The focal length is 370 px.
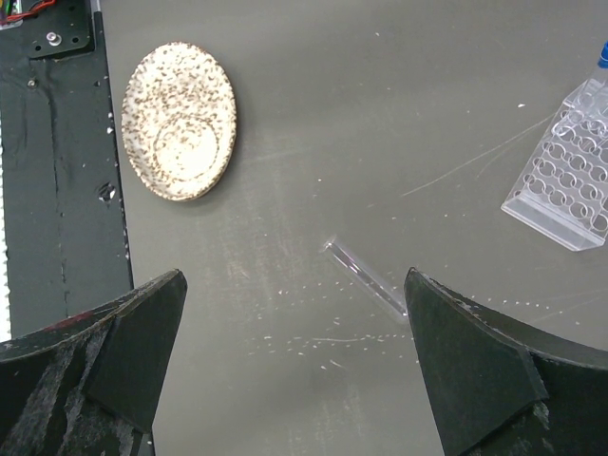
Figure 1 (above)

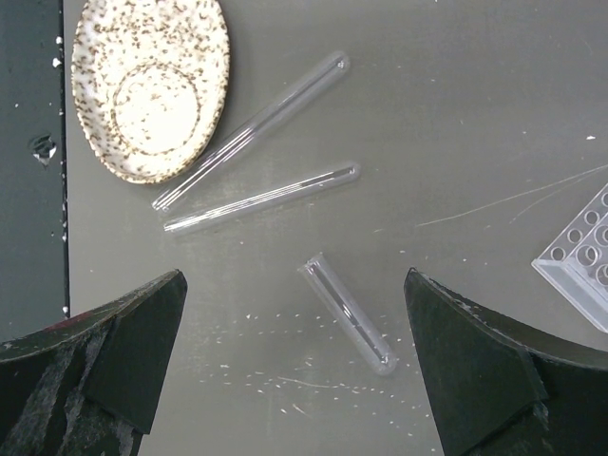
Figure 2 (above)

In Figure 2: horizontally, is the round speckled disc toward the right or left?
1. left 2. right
1
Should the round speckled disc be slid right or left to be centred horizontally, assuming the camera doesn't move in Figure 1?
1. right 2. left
1
